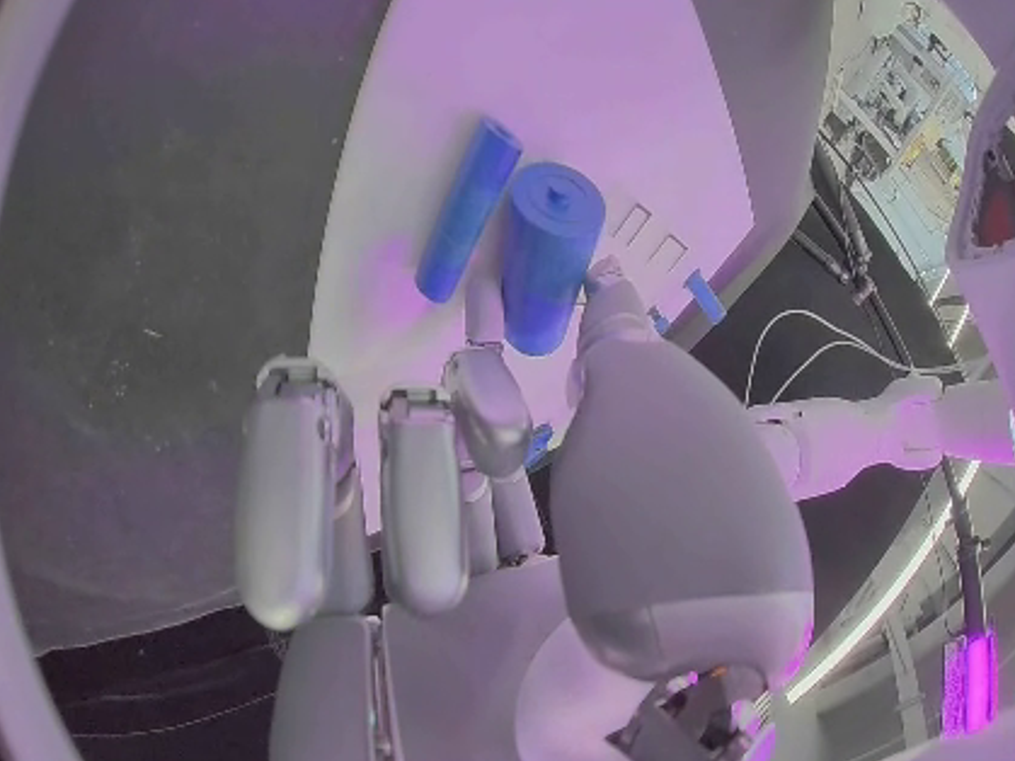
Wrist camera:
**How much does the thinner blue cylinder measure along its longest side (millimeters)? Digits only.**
49

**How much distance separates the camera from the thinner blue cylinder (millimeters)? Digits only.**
87

